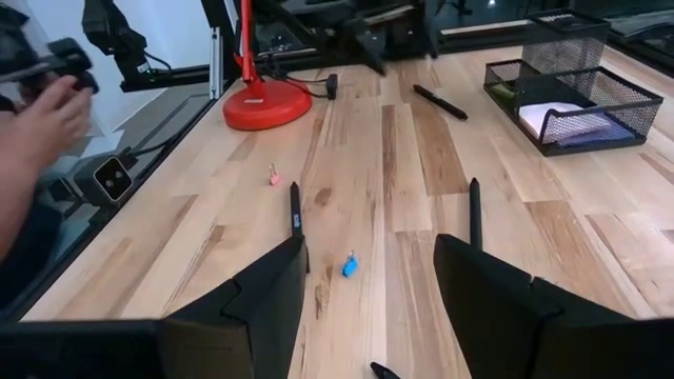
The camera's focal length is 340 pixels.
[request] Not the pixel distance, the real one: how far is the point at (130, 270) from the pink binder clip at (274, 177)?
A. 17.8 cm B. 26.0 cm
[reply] A. 17.8 cm
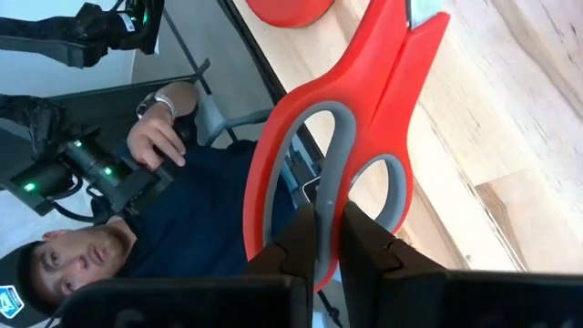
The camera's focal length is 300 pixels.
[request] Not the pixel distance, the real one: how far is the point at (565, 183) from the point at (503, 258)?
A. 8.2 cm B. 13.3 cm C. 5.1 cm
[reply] A. 8.2 cm
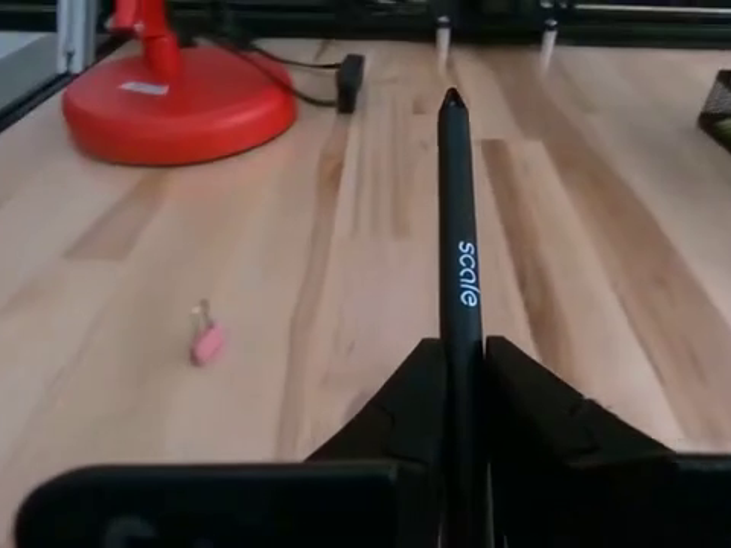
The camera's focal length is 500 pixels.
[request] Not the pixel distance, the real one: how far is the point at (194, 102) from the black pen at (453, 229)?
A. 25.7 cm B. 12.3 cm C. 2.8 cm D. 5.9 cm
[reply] A. 25.7 cm
